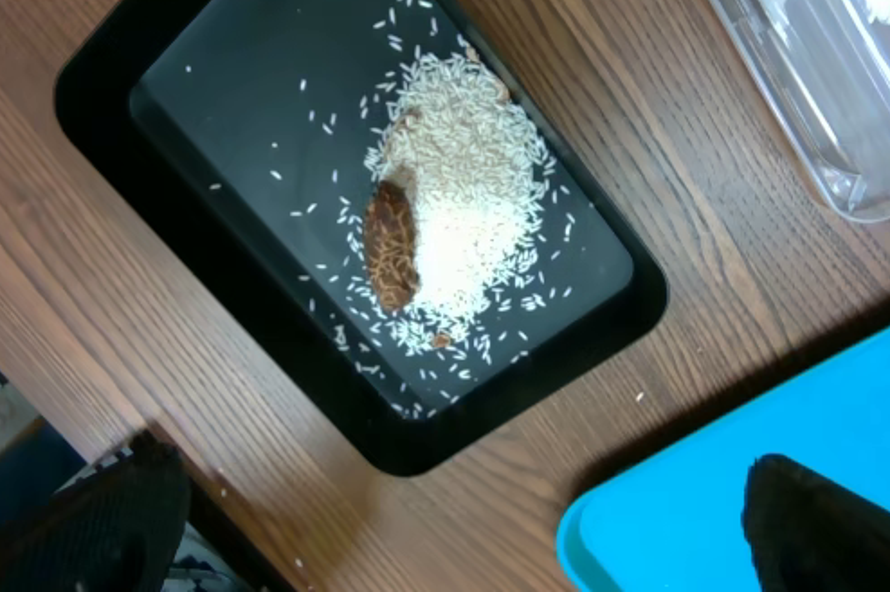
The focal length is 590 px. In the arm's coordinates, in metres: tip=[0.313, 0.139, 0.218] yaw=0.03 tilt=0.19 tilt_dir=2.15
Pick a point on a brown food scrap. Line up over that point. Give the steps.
Brown food scrap: pixel (388, 222)
Going straight down, the gripper lands at: (509, 213)
Gap right in the image ≈ -0.059 m
Gap up in the image ≈ -0.002 m
Image right, in the arm's axes = (cos(yaw), sin(yaw)) = (cos(0.03), sin(0.03)) = (1.000, 0.030)
Image up, in the arm's axes = (-sin(yaw), cos(yaw)) = (-0.030, 1.000)
Move = gap right · image right + gap up · image up = -0.059 · (1.000, 0.030) + (-0.002) · (-0.030, 1.000) = (-0.059, -0.004) m
Goal = tip + move = (0.313, 0.139) + (-0.059, -0.004) = (0.254, 0.135) m
Distance to move = √((-0.059)² + (-0.004)²) = 0.059 m
Lined up already (within 0.02 m)? 0.059 ≥ 0.02, so no
